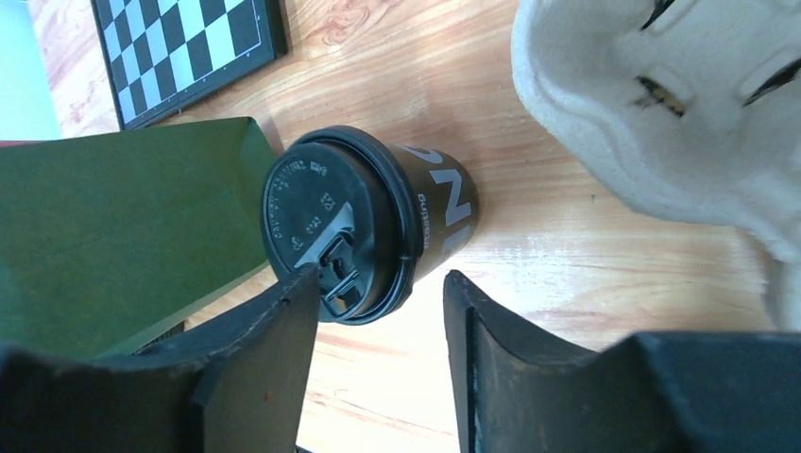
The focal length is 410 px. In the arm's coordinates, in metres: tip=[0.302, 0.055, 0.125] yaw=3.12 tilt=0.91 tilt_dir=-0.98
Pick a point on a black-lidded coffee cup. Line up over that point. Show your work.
Black-lidded coffee cup: pixel (371, 202)
Spot straight below the gripper: (404, 264)
Gap right in the picture ≈ -0.008 m
Gap up in the picture ≈ 0.025 m
Picture right, in the arm's axes = (cos(yaw), sin(yaw)) = (cos(3.12), sin(3.12)) = (-1.000, 0.022)
Picture up, in the arm's axes = (-sin(yaw), cos(yaw)) = (-0.022, -1.000)
Move = gap right × picture right + gap up × picture up = -0.008 × (-1.000, 0.022) + 0.025 × (-0.022, -1.000) = (0.007, -0.025) m
Goal = tip + move = (0.302, 0.055) + (0.007, -0.025) = (0.309, 0.030) m
Distance to move = √(0.007² + (-0.025)²) = 0.026 m
Lined up to begin with (within 0.02 m)? 0.026 ≥ 0.02, so no
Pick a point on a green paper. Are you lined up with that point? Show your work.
Green paper: pixel (131, 226)
Spot straight below the gripper: (404, 264)
Gap right in the picture ≈ -0.172 m
Gap up in the picture ≈ 0.003 m
Picture right, in the arm's axes = (cos(yaw), sin(yaw)) = (cos(3.12), sin(3.12)) = (-1.000, 0.022)
Picture up, in the arm's axes = (-sin(yaw), cos(yaw)) = (-0.022, -1.000)
Move = gap right × picture right + gap up × picture up = -0.172 × (-1.000, 0.022) + 0.003 × (-0.022, -1.000) = (0.172, -0.007) m
Goal = tip + move = (0.302, 0.055) + (0.172, -0.007) = (0.474, 0.048) m
Distance to move = √(0.172² + (-0.007)²) = 0.172 m
Lined up (within 0.02 m)? 0.172 ≥ 0.02, so no
